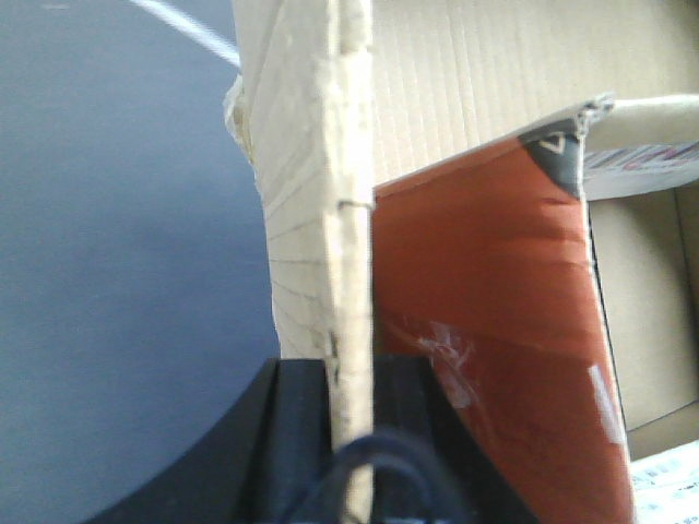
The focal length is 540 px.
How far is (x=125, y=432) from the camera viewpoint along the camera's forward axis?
0.444 meters

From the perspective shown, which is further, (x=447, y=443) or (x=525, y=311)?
(x=525, y=311)

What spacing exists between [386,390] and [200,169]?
21.04 inches

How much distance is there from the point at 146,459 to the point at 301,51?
0.442 metres

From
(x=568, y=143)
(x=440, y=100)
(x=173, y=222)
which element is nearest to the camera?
(x=568, y=143)

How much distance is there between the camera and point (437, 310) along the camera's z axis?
18.0 cm

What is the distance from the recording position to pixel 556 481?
0.145m

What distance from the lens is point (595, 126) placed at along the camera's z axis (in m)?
0.127

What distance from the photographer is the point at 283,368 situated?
103 millimetres

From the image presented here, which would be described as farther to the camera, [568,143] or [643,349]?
[643,349]

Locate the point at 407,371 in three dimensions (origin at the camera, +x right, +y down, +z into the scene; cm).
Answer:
(1.3, 2.4, 9.8)

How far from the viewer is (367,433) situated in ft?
0.273

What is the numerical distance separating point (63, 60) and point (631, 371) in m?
0.661

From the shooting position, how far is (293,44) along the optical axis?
10.2 centimetres

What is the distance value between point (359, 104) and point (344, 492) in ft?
0.189

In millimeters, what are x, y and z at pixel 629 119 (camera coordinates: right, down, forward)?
(73, -29, 135)

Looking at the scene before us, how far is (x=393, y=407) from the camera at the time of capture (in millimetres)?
89

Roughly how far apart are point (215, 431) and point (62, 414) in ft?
1.362

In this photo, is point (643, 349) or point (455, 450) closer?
point (455, 450)

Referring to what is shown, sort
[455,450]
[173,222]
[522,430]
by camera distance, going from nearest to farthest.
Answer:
[455,450]
[522,430]
[173,222]

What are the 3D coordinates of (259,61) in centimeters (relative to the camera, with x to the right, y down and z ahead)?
(-2.0, -4.6, 14.2)

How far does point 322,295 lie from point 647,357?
0.278 meters

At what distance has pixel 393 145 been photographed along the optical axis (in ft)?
0.918
